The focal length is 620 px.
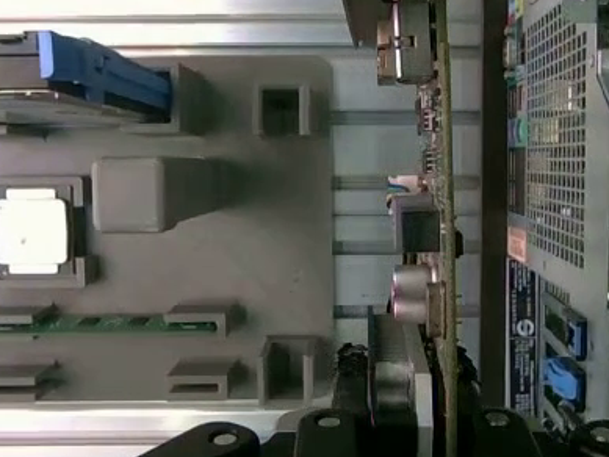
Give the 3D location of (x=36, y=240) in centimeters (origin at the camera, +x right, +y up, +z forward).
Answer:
(-15.3, -0.6, 37.6)

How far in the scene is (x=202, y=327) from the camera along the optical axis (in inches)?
14.29

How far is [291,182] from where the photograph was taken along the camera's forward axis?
37.4cm

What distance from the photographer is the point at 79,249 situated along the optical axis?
38.3 centimetres

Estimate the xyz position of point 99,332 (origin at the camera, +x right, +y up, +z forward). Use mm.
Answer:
(-115, -58, 368)

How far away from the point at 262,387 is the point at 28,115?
0.18 metres

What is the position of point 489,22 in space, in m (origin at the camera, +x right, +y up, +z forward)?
(0.107, 0.119, 0.341)

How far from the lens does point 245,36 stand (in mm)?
373

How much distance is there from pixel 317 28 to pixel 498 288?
19.0 centimetres

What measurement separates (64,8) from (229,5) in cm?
10.1

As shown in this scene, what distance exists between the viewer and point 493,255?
0.36 m

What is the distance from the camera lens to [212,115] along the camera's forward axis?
1.228ft

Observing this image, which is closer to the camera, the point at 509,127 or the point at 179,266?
the point at 509,127

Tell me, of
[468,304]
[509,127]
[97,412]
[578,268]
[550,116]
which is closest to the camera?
[578,268]

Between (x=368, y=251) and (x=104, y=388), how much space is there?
0.594 ft

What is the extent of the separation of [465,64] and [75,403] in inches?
12.51

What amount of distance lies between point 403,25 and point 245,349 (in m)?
0.30

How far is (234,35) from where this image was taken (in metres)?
0.37

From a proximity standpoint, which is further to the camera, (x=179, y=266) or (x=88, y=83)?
(x=179, y=266)

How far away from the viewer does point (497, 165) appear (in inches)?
13.75

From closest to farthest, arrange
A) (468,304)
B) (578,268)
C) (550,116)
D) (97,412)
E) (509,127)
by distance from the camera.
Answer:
(578,268)
(550,116)
(509,127)
(468,304)
(97,412)

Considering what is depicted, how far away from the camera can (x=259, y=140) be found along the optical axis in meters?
0.37

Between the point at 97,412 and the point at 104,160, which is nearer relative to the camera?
the point at 104,160
